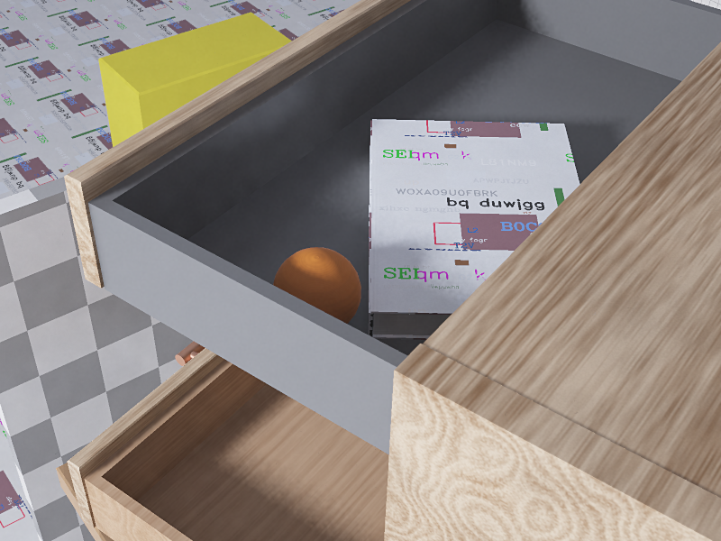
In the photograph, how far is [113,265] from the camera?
1.659 feet

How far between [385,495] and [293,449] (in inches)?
3.19

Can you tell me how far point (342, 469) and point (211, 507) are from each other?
10.1 cm

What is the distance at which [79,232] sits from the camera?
0.50 meters

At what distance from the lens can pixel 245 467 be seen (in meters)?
0.76

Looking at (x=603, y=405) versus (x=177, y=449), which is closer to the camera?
(x=603, y=405)

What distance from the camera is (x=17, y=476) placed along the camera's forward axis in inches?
70.81

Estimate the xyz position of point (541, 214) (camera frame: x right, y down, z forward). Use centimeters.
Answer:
(9.7, -3.0, 54.5)

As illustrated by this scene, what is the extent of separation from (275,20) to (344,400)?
9.289ft

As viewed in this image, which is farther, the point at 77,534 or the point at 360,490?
the point at 77,534

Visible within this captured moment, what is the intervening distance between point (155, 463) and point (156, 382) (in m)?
0.34

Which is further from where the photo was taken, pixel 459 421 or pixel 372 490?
pixel 372 490

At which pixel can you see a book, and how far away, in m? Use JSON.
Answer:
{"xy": [453, 211], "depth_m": 0.546}

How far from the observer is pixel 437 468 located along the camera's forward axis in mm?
380

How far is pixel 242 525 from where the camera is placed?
2.368 feet

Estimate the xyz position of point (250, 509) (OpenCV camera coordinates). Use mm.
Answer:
(-79, 173, 732)

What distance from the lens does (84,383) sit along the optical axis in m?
1.01

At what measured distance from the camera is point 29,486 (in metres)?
1.04
